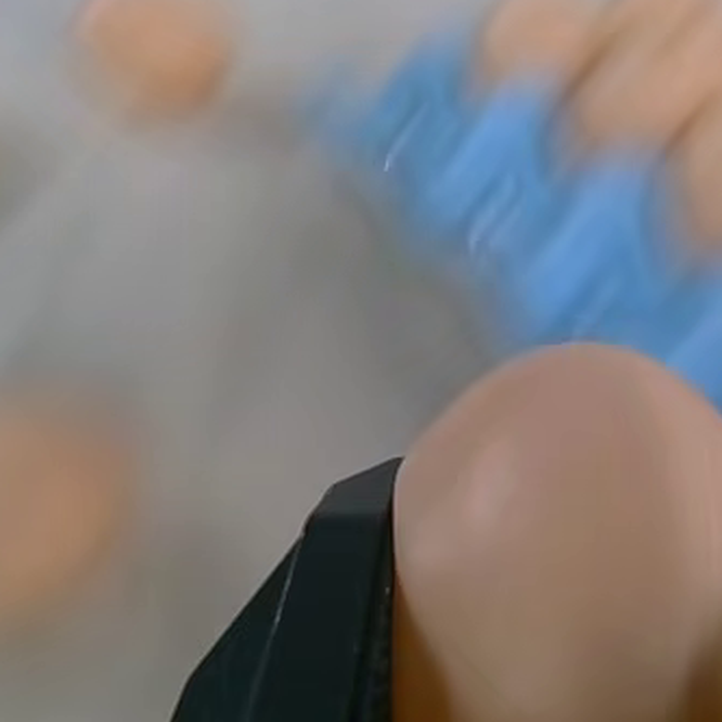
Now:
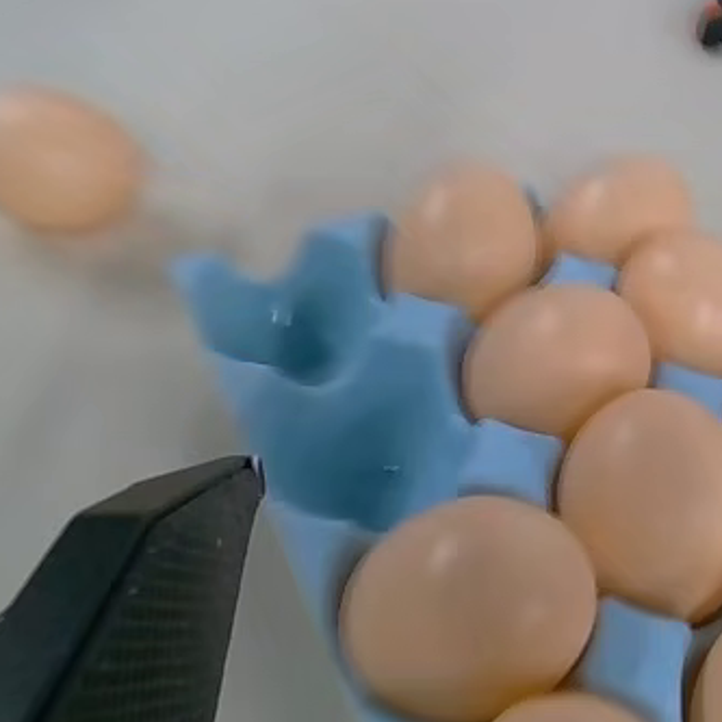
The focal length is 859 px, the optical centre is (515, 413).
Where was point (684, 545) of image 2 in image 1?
out of view
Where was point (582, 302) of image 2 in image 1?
[645, 62]
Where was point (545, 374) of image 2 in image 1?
[623, 122]
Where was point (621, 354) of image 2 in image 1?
[684, 98]
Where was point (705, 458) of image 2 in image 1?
out of view
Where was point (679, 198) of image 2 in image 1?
out of view
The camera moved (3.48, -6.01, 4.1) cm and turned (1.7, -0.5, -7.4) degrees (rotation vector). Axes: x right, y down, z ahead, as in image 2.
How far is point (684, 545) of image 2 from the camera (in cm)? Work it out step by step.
Match in image 1: out of view, so can't triangulate
Estimated depth ≈ 17.3 cm
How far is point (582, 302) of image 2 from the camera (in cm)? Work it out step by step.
Match in image 1: (645, 62)
Lens distortion: small
Without the rotation = (645, 62) rotated by (-1.7, 0.5, 7.4) degrees = (693, 111)
Disparity in y = 111 − 302 = -191 px
Pixels from centre = 111 − 413 = -302 px
Depth = (focal length × move down − pixels from centre × move ahead) ÷ disparity = (859 × (-6.01) − (-302) × 4.1) ÷ (-191) = (-5162.59 − (-1238.2)) ÷ (-191) = -3924.39 ÷ (-191) = 20.5 cm
